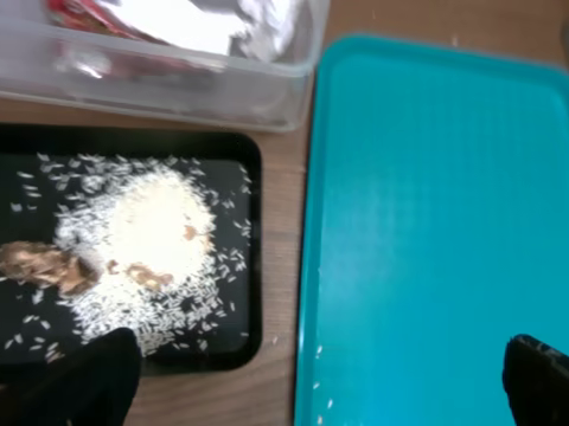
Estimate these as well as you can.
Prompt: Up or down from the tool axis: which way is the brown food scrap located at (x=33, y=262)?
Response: down

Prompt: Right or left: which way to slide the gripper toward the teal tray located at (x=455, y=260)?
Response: right

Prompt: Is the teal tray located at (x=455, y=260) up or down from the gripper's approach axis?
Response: down

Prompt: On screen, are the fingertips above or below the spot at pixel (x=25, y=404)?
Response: above

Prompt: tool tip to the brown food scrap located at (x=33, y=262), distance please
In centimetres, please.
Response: 27.8 centimetres

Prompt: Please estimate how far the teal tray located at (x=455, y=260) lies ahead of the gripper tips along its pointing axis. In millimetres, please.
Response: 235 millimetres

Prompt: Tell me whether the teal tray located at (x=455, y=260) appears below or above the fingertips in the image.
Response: above

